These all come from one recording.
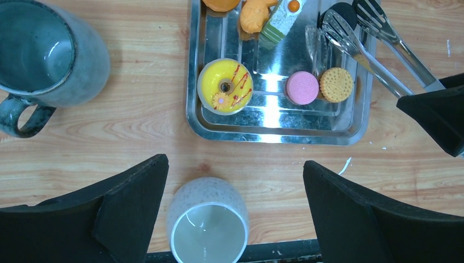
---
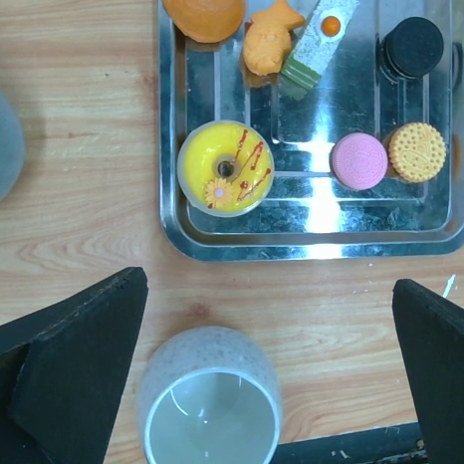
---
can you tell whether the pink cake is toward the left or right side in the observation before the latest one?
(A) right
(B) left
(A)
